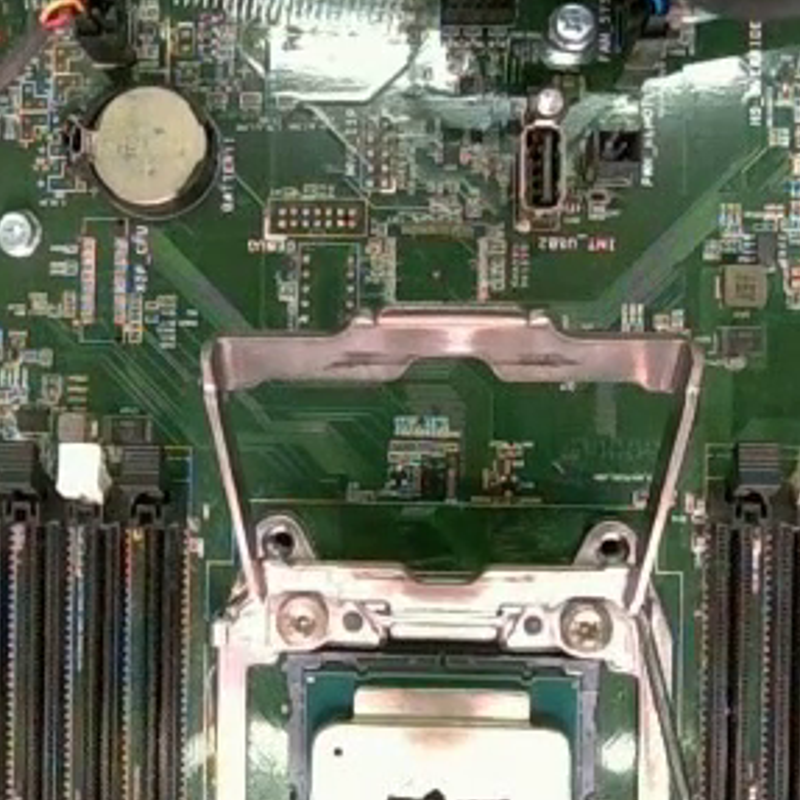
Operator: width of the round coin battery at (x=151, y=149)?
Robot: Approximately 0.8 inches
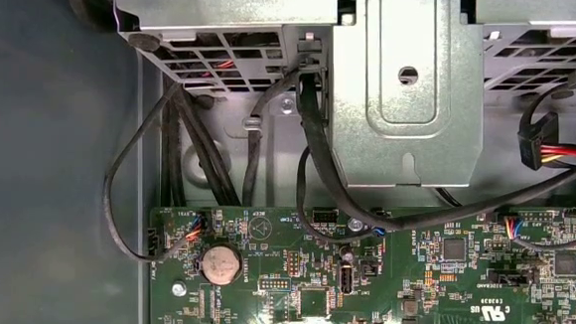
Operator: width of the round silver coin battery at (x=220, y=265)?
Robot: Approximately 0.8 inches
